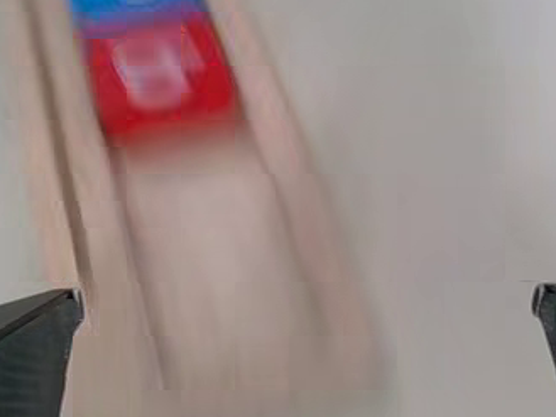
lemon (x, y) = can't see any lemon
